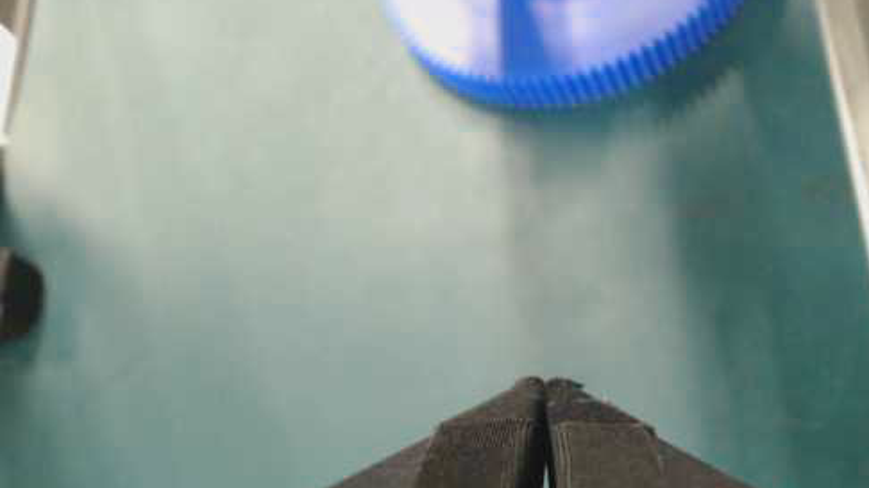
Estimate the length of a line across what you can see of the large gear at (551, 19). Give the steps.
Actual size ≈ 12.5 cm
Edge pixels: (394, 19), (728, 19)
Size in the image = 728 - 394 = 334 px
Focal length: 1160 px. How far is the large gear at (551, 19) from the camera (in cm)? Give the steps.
Distance = focal length × actual size / size in the image = 1160 × 12.5 / 334 = 43.4 cm
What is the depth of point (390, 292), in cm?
39.5
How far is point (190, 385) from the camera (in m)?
0.407
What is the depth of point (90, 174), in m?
0.466
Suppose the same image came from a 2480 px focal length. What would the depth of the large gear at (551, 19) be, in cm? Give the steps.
Distance = focal length × actual size / size in the image = 2480 × 12.5 / 334 = 92.8 cm
